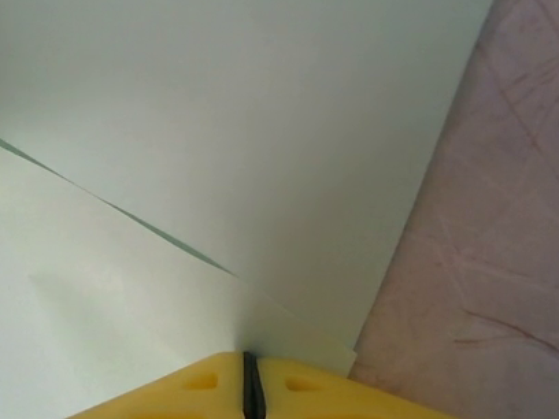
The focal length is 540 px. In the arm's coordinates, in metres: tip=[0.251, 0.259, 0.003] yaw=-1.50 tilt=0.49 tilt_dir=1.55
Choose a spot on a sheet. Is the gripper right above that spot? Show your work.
Sheet: pixel (229, 26)
Where the gripper would land: (256, 380)
Error right in the picture ≈ -0.003 m
Error up in the picture ≈ 0.059 m
Picture right, in the arm's axes = (cos(yaw), sin(yaw)) = (cos(-1.50), sin(-1.50)) = (0.071, -0.997)
Picture up, in the arm's axes = (-sin(yaw), cos(yaw)) = (0.997, 0.071)
Move = error right × picture right + error up × picture up = -0.003 × (0.071, -0.997) + 0.059 × (0.997, 0.071) = (0.059, 0.007) m
New position = tip + move = (0.251, 0.259) + (0.059, 0.007) = (0.310, 0.266) m
Distance to move = √(0.059² + 0.007²) = 0.059 m
Lined up (within 0.02 m)? 0.059 ≥ 0.02, so no
